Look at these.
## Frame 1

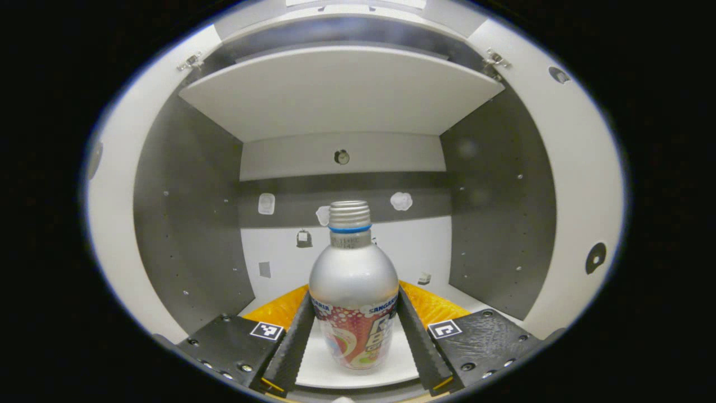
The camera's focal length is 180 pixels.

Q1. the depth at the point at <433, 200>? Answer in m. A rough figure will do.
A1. Looks like 0.38 meters.

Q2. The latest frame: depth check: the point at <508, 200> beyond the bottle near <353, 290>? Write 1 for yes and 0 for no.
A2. 1

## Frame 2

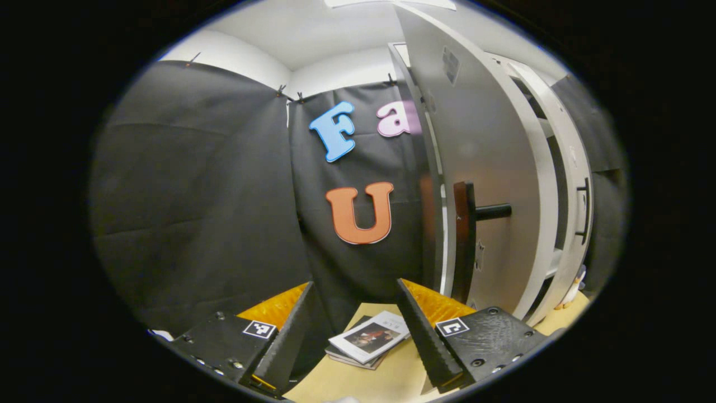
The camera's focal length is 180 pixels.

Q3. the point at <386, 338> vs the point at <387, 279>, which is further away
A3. The point at <387, 279>, I'd say.

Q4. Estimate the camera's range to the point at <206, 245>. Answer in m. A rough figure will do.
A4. About 0.45 meters from the camera.

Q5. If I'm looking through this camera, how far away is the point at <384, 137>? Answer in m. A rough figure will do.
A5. Approximately 0.82 meters.

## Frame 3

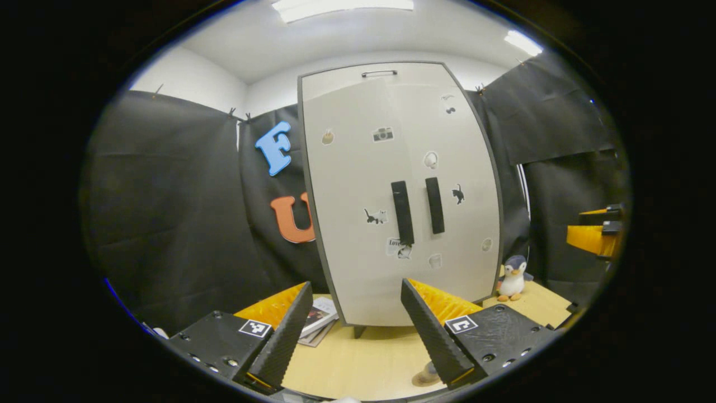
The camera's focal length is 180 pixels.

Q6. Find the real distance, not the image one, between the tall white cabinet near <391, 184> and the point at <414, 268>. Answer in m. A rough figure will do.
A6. They're about 0.23 meters apart.

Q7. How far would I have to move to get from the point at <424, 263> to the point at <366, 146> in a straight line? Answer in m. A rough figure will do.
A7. Estimated: 0.34 meters.

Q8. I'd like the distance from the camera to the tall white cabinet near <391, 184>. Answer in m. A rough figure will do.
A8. Roughly 0.38 meters from the viewpoint.

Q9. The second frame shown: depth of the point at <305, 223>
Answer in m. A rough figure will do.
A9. The depth is 0.92 meters.

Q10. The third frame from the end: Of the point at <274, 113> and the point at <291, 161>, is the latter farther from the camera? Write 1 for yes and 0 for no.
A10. 1

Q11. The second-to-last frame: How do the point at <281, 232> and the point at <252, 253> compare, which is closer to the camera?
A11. That would be the point at <252, 253>.

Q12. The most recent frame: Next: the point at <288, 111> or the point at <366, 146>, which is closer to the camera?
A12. The closer one is the point at <366, 146>.

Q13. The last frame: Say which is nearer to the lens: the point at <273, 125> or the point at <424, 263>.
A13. Pretty sure it's the point at <424, 263>.

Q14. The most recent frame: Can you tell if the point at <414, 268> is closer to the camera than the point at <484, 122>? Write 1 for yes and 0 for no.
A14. 1

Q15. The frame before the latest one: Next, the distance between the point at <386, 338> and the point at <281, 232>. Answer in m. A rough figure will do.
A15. Around 0.67 meters, point to point.

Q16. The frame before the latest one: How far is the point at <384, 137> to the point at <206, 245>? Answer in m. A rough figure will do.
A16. It's about 0.93 meters.

